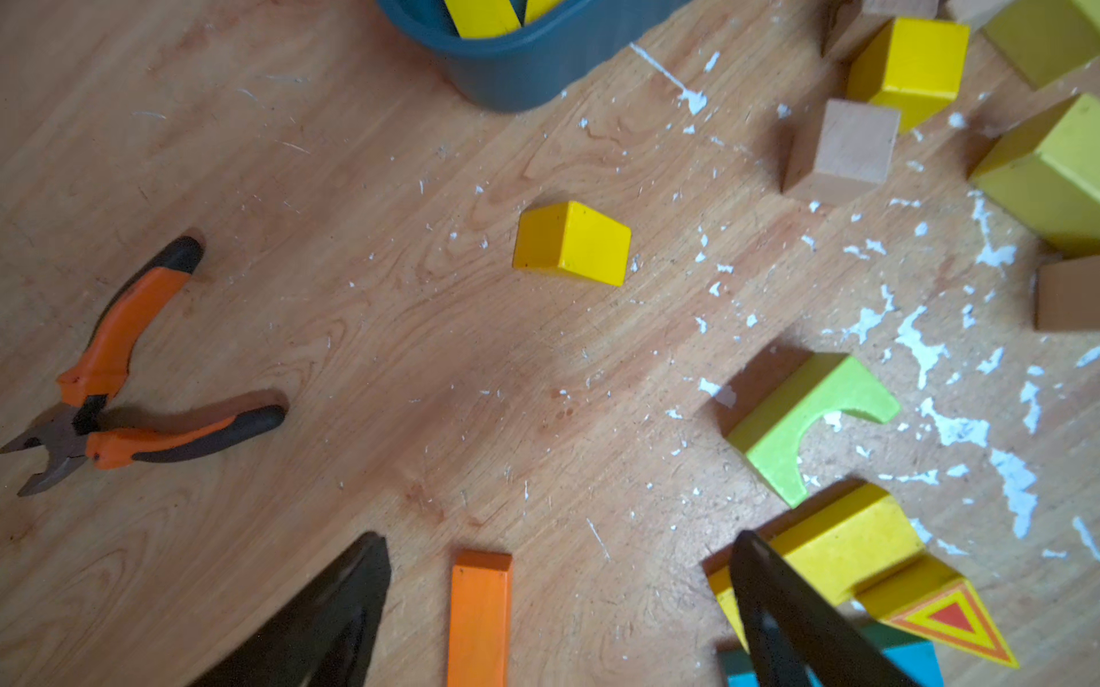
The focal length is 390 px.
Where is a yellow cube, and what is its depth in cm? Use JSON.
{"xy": [571, 243], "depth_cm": 17.5}
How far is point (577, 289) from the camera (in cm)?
20.1
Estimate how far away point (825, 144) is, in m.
0.16
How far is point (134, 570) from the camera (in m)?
0.23
